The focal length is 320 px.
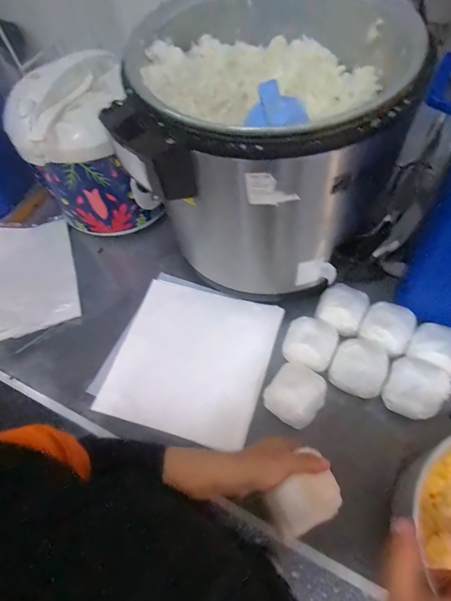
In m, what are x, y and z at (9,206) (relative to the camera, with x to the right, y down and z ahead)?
(-0.456, -0.189, 0.734)

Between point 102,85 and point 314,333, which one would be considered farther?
point 102,85

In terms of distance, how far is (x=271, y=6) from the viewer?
0.562 meters

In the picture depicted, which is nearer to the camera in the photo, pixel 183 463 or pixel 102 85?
pixel 183 463

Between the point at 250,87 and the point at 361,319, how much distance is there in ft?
1.338

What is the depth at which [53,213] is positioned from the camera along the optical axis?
30.06 inches

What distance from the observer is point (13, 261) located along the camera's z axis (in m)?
0.710

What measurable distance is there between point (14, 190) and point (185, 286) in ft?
1.272

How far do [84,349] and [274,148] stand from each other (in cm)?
46.5

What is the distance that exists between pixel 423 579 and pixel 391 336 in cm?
35.6

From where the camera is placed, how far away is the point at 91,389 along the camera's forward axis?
1.764 ft

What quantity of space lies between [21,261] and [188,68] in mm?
501

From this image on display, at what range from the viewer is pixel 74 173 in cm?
58.6

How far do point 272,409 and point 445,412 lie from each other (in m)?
0.264

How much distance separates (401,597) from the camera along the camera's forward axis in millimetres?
188

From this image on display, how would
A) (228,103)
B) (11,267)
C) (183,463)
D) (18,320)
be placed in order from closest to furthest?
(183,463) → (228,103) → (18,320) → (11,267)

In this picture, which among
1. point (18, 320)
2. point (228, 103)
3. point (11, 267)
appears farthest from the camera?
point (11, 267)

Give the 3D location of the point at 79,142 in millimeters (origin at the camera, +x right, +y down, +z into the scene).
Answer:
(-237, -251, 575)

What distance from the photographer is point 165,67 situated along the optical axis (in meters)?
0.457

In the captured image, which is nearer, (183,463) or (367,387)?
(183,463)

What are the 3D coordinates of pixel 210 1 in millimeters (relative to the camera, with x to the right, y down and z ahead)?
(-19, -432, 532)

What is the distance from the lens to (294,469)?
13.14 inches

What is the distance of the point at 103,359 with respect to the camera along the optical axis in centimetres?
57.5
